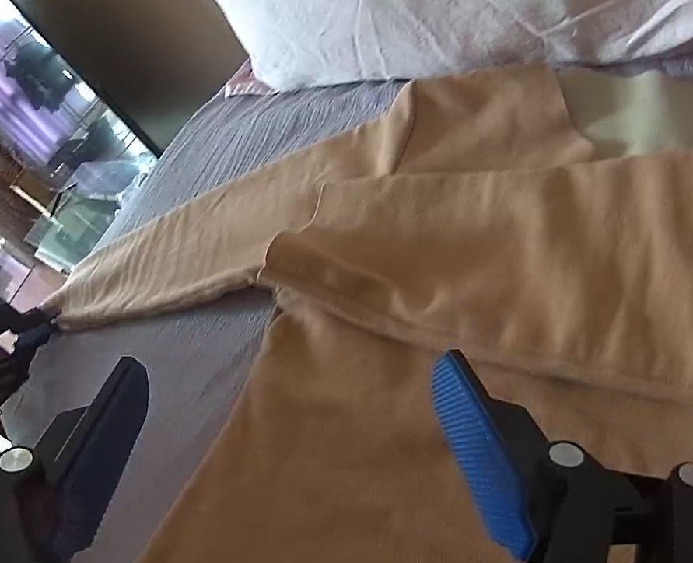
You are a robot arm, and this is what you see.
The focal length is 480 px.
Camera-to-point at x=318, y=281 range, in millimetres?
approx. 265 mm
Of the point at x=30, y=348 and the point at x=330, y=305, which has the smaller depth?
the point at x=330, y=305
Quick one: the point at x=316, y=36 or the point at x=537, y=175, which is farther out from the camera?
the point at x=316, y=36
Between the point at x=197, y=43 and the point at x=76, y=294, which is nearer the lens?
the point at x=76, y=294
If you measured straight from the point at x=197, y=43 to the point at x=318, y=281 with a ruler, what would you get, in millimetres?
approx. 619 mm
